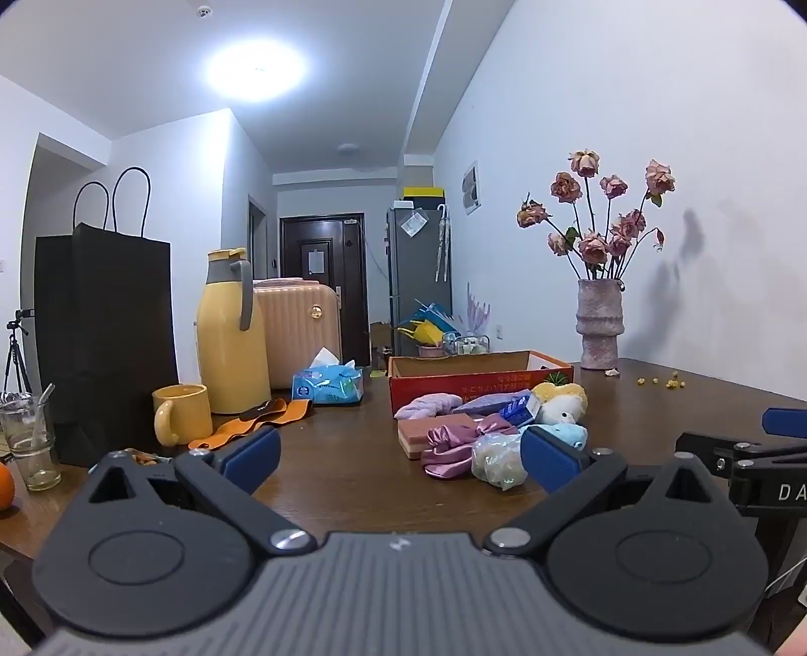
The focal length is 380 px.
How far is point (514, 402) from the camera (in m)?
0.514
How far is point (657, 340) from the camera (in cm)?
93.6
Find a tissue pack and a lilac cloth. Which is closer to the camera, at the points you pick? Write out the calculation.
Tissue pack: pixel (328, 386), depth ≈ 71.7 cm
Lilac cloth: pixel (429, 404), depth ≈ 56.1 cm
Depths: 56.1 < 71.7
Answer: lilac cloth
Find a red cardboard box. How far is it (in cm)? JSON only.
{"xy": [479, 381], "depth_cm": 62.7}
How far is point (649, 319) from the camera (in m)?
0.968
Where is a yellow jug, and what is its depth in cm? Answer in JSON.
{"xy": [232, 333], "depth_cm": 64.7}
